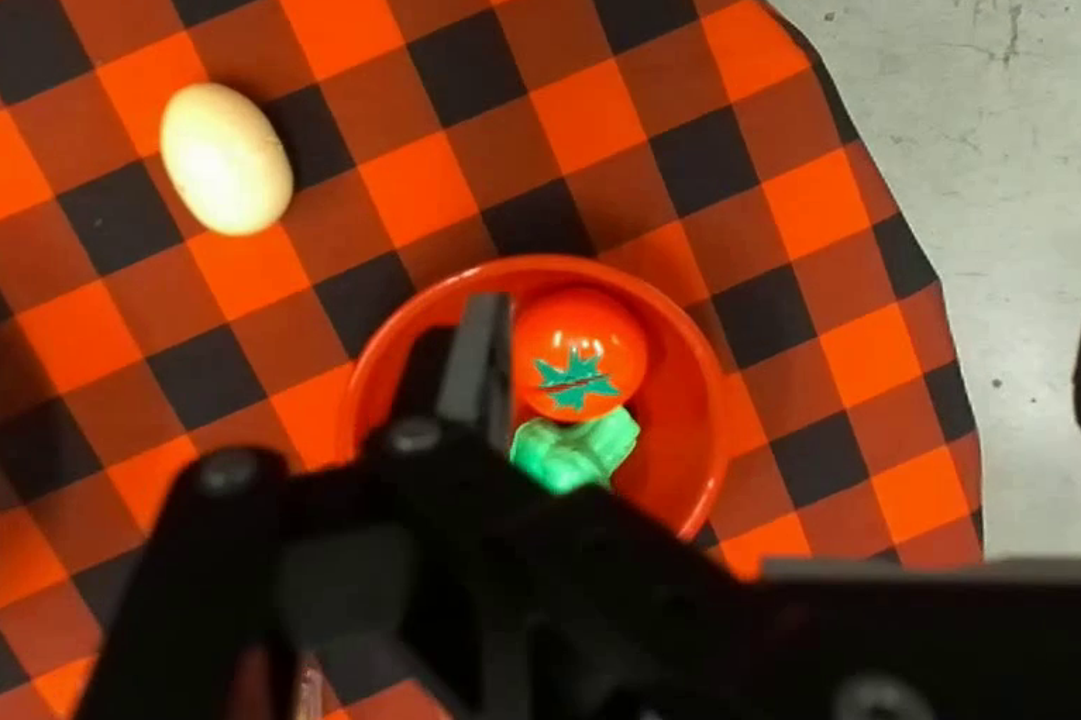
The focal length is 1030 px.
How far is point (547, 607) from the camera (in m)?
0.091
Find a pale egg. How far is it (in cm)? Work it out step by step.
Position in the image: (226, 158)
Endpoints: (188, 86), (260, 231)
Span in the image = √((260 − 188)² + (231 − 86)²) = 162 px
Physical span ≈ 6.3 cm
Depth = focal length × physical span / span in the image = 1030 × 6.3 / 162 = 40.1 cm
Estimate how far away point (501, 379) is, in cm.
13.4
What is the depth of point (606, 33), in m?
0.443
